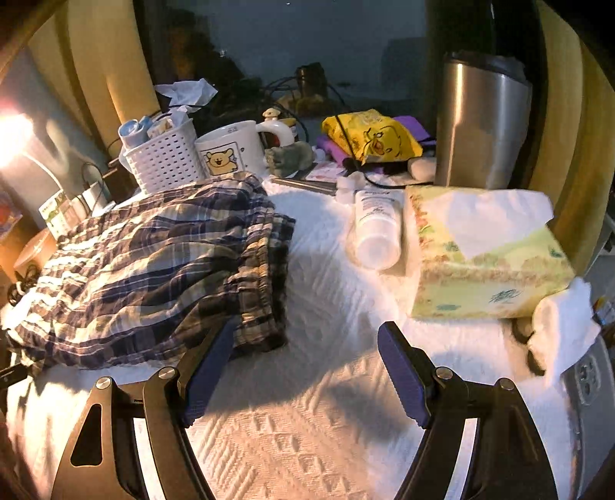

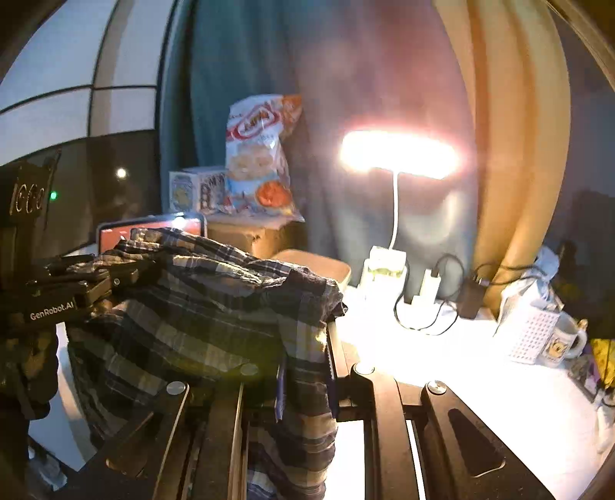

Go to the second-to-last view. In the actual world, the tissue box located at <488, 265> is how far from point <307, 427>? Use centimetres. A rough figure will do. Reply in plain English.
Estimated: 13 cm.
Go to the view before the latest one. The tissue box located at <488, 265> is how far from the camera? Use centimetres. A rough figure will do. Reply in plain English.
The tissue box located at <488, 265> sits about 9 cm away.
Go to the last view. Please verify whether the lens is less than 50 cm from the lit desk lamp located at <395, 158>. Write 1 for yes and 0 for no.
1
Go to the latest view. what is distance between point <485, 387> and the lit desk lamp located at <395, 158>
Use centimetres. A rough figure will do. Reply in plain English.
approx 36 cm
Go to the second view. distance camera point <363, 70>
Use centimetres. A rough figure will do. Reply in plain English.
Close to 29 cm.
